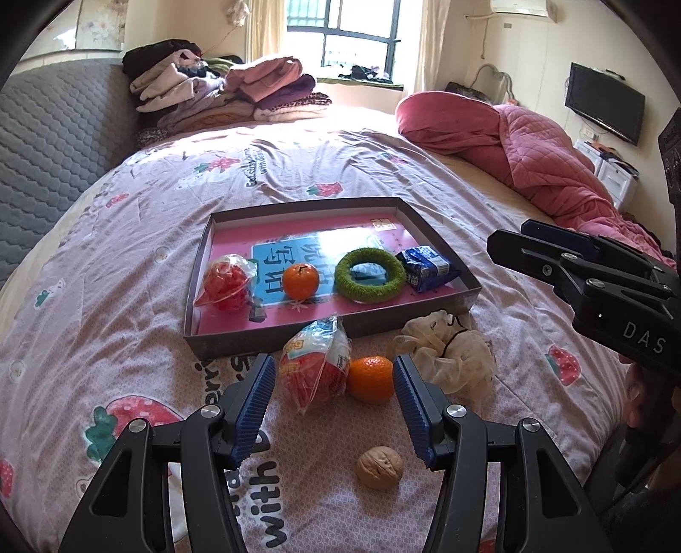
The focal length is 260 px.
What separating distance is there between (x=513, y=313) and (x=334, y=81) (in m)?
2.934

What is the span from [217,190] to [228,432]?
490 millimetres

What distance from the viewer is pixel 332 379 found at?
0.168 meters

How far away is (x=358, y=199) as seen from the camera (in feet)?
1.292

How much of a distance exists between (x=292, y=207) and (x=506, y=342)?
33.8 centimetres

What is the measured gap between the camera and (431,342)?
200 mm

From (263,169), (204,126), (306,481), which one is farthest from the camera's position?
(204,126)

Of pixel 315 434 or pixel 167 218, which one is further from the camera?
pixel 167 218

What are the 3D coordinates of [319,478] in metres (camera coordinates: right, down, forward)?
(-0.013, 0.134, 0.155)

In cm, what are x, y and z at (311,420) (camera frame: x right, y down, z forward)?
(-1.9, 9.7, 18.2)

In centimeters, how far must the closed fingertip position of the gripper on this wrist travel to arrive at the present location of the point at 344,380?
5.5

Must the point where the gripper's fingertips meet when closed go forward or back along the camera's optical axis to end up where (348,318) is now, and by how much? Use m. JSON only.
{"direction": "forward", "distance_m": 0.093}

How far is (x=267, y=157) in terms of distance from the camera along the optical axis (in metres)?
0.572

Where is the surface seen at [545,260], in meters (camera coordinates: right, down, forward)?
(0.093, -0.014, 0.090)

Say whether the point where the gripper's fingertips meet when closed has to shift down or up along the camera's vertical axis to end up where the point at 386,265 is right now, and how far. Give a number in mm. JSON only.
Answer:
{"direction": "up", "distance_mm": 65}

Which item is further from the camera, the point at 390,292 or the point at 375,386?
the point at 390,292

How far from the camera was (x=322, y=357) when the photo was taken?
16.8cm

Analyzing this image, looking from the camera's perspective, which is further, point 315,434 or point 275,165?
point 275,165

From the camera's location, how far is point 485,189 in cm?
59.4

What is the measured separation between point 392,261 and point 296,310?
0.383ft

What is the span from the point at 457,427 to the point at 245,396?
0.238 ft

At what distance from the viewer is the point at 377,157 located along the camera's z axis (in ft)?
2.005

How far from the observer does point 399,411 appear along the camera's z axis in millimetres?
193

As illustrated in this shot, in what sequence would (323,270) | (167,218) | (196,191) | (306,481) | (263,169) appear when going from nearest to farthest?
(306,481), (323,270), (167,218), (196,191), (263,169)

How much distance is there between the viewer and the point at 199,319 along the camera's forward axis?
0.236m

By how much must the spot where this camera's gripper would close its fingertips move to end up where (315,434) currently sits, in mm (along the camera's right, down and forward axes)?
(-16, 72, 45)

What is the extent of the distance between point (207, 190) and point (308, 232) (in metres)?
0.258
